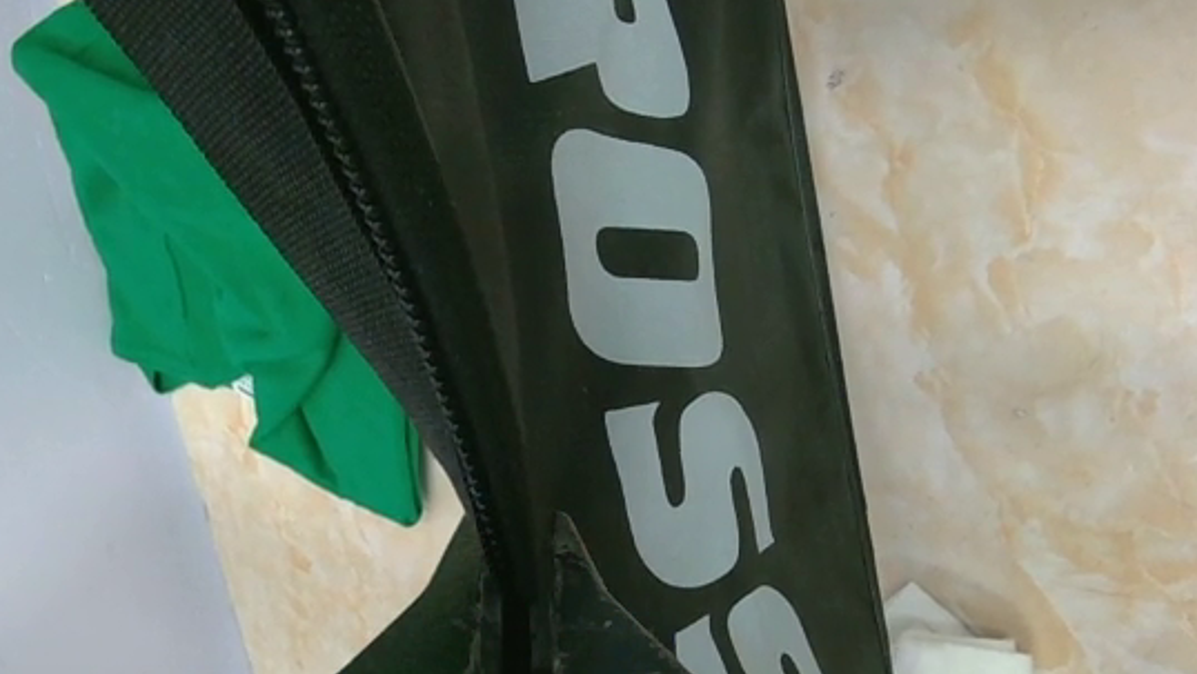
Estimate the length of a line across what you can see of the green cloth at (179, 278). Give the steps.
Real size ≈ 23.9 cm
Edge pixels: (15, 69), (354, 501)
Apparent size = √((354 − 15)² + (501 − 69)²) = 549 px
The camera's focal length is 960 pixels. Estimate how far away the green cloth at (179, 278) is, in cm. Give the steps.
Distance from the camera = focal length × real size / apparent size = 960 × 23.9 / 549 = 41.8 cm
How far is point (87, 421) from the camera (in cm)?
55.9
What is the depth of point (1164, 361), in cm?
23.1
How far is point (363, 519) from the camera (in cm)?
48.0
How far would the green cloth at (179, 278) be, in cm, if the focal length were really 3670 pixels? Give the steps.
Distance from the camera = focal length × real size / apparent size = 3670 × 23.9 / 549 = 159.8 cm
